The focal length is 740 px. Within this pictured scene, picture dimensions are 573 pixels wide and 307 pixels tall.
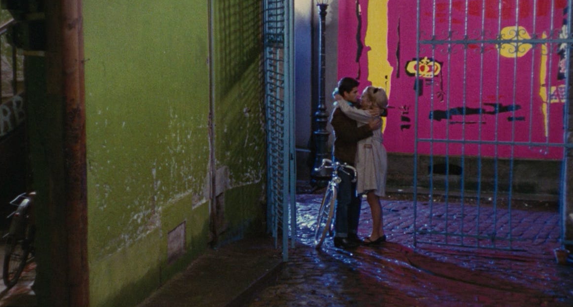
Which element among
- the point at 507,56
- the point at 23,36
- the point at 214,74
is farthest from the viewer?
the point at 507,56

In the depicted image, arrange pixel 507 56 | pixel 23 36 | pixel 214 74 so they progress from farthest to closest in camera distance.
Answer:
pixel 507 56 → pixel 214 74 → pixel 23 36

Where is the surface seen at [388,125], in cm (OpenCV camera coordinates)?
(180, -50, 1314)

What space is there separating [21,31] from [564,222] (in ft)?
19.0

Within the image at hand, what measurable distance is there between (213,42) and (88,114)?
2812 mm

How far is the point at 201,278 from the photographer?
6780 millimetres

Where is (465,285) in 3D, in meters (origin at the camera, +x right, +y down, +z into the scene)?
(1.70, 1.26, 7.09)

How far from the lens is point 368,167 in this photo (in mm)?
8460

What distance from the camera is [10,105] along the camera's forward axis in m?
9.29

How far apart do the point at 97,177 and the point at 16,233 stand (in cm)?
173

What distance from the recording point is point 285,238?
7595 millimetres

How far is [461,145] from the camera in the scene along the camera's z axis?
12.6m

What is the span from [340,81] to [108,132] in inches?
149

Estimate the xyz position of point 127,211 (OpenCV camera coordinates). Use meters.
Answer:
(-1.24, 0.45, 5.73)

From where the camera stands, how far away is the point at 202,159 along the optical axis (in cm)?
748

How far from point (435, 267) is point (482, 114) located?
18.0 ft

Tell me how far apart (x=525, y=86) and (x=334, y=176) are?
5.09 m

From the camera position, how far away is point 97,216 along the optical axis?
522 centimetres

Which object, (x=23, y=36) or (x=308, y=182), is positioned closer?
(x=23, y=36)

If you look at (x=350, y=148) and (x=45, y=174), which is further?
(x=350, y=148)

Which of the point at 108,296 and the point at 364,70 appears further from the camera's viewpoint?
the point at 364,70

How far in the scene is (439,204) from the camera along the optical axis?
38.6 feet

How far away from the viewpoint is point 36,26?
485 centimetres
